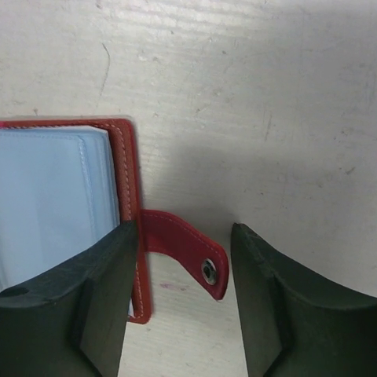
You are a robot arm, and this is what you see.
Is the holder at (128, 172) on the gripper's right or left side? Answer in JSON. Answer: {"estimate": "left"}
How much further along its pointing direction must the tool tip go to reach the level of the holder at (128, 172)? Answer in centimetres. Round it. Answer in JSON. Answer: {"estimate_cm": 2}
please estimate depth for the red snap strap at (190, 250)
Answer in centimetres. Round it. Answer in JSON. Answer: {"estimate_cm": 14}
